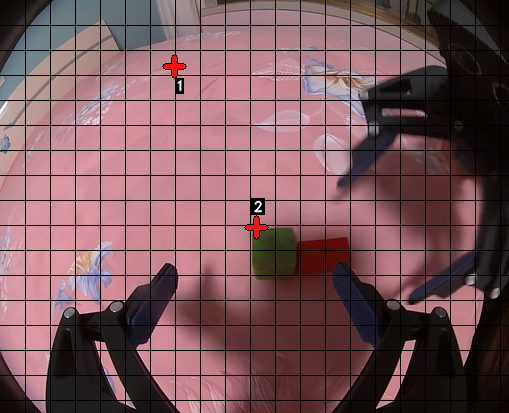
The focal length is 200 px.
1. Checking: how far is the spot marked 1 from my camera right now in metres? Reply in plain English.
Measured from the camera, the spot marked 1 is 0.380 m away.
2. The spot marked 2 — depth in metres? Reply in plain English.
The camera sees the spot marked 2 at a depth of 0.161 m.
